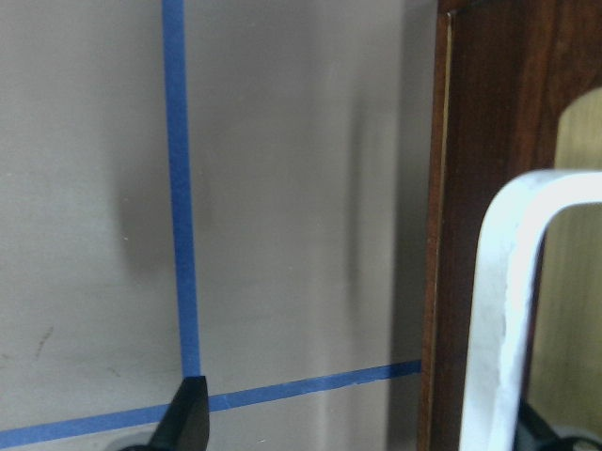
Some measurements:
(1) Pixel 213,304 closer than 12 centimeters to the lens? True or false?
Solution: False
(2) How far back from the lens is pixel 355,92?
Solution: 25.9 centimeters
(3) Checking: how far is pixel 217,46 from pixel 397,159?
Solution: 12.4 centimeters
